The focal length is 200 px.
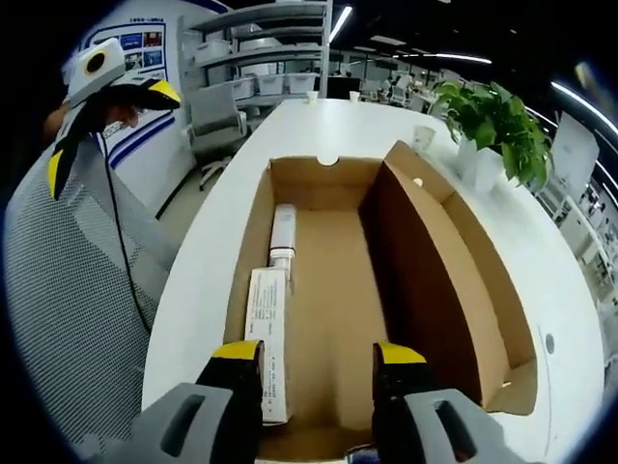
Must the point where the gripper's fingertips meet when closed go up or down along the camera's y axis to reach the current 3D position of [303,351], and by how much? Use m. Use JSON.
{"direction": "down", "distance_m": 0.041}

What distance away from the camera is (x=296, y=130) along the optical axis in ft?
1.89

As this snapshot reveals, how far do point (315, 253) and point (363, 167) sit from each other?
131mm

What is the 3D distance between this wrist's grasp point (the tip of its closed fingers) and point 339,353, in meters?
0.06

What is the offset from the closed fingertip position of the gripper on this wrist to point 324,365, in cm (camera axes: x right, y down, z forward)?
(-0.6, 5.2, 3.7)

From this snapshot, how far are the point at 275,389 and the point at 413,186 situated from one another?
27.0 cm

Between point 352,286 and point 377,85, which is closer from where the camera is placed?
point 352,286

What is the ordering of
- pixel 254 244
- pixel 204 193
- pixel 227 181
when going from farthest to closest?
pixel 204 193 → pixel 227 181 → pixel 254 244

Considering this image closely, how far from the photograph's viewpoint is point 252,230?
0.17 meters

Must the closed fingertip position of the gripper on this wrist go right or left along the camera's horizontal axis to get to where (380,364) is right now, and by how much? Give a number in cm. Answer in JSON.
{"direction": "right", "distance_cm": 1.7}

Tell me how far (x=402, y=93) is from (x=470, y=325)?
18.667 ft

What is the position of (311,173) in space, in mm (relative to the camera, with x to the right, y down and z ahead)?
(-10, -98, 255)

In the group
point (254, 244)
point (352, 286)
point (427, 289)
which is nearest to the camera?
point (427, 289)

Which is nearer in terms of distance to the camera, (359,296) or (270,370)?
(270,370)

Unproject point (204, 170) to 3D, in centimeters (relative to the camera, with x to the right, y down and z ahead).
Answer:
(-120.9, -81.4, 178.7)

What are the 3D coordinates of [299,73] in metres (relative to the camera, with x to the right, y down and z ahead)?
(-0.195, -1.741, 1.480)

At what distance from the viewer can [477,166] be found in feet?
1.23

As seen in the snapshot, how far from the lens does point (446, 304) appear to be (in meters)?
0.13

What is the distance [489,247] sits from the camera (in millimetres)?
215

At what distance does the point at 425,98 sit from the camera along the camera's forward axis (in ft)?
11.97

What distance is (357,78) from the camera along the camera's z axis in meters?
1.90

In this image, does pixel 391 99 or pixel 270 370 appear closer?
pixel 270 370

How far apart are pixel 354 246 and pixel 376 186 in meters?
0.09

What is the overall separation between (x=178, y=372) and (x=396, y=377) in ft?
0.68

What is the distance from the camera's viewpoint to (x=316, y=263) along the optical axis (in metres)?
0.24

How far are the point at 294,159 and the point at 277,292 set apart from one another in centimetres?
17.1

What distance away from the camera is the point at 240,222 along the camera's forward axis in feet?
0.94
